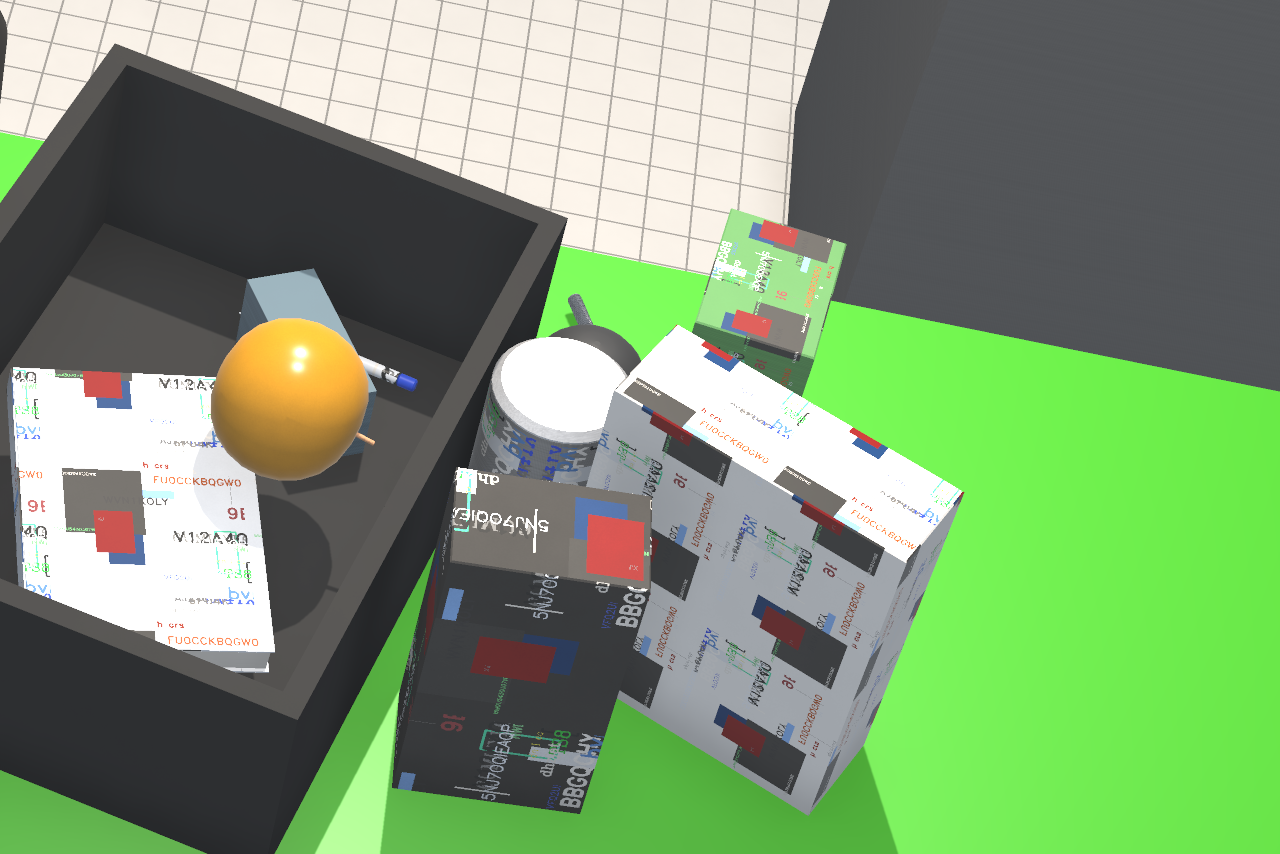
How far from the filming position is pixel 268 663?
1876mm

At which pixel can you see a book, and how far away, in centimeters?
[139,511], 186.8 centimeters

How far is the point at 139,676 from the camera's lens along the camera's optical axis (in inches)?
67.74

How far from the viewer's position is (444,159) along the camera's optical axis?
10.949ft

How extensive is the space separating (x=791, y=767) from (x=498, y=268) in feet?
1.054

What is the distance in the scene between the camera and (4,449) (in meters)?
1.937

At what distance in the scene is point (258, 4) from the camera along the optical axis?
3.429 metres

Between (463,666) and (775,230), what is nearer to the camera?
(463,666)

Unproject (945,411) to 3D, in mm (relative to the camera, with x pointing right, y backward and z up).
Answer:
(172, -2105, 9)

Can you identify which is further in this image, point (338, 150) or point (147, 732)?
point (338, 150)

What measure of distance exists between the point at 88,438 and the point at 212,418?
0.215 ft

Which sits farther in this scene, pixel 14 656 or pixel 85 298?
pixel 85 298

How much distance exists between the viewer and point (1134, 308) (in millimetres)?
2902

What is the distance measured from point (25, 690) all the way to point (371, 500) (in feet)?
0.889

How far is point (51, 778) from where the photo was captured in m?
1.792

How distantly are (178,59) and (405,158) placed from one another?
1420mm

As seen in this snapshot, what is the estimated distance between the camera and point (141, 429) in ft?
6.241

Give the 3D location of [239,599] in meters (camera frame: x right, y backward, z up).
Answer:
(-0.198, -1.848, -0.085)
